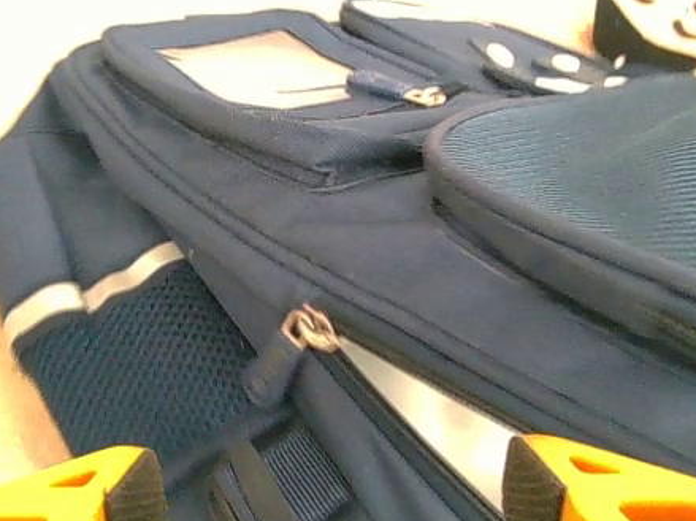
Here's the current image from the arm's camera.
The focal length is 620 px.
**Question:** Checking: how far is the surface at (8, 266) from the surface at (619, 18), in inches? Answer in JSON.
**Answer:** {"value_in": 22.1}

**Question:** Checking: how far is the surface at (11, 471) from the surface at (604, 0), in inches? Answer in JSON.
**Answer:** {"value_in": 23.8}

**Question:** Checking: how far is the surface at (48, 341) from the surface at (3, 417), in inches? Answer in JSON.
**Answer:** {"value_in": 2.3}

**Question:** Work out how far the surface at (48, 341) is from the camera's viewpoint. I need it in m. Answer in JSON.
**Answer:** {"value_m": 0.204}

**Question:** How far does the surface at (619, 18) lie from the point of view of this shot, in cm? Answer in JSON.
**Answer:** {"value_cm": 57.2}

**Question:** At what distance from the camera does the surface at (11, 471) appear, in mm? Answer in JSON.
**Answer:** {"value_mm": 230}

